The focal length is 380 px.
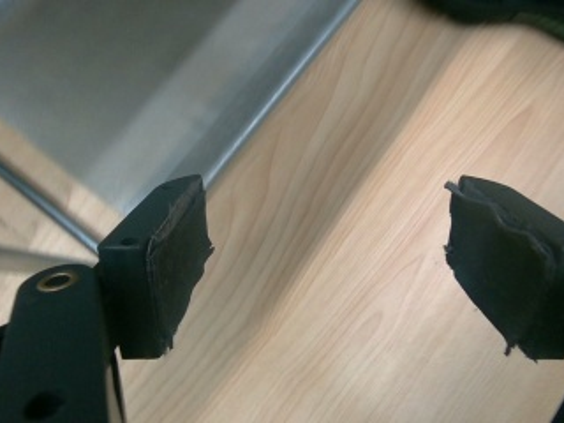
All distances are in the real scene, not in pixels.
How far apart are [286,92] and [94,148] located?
0.15 meters

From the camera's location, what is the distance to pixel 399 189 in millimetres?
269

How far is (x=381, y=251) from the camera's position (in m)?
0.26

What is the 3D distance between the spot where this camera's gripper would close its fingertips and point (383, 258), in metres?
0.17

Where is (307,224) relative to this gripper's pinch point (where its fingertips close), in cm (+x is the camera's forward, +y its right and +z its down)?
(16.0, 0.7, 1.4)

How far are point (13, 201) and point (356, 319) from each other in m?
0.26

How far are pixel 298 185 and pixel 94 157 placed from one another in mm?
150

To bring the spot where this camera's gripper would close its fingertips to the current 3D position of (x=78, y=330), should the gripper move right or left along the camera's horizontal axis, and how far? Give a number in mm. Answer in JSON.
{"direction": "left", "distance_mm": 43}

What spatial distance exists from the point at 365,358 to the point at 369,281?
0.05 meters

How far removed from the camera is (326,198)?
27.0cm

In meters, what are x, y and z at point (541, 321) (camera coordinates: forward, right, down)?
(0.072, 0.051, 0.022)

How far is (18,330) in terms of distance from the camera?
0.203ft

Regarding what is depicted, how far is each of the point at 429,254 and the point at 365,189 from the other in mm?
63

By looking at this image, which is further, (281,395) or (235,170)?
(235,170)

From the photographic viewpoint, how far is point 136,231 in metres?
0.08

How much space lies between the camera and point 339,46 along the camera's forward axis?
0.29 meters

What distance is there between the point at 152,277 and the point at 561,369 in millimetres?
280

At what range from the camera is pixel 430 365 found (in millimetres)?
244

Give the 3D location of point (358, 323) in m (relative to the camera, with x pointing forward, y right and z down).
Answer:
(0.252, 0.051, 0.074)

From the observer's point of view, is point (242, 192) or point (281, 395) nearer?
point (281, 395)

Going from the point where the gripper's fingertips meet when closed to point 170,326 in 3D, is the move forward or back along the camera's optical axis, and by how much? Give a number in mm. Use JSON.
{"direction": "back", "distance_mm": 24}

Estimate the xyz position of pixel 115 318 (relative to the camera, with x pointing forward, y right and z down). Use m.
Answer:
(0.078, -0.033, 0.021)

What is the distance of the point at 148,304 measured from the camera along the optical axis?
7.7 cm

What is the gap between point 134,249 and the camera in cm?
7.4

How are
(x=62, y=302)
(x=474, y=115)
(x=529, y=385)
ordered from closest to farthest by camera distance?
(x=62, y=302) → (x=529, y=385) → (x=474, y=115)

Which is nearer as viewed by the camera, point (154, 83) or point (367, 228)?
point (367, 228)

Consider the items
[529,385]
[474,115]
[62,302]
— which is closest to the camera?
[62,302]
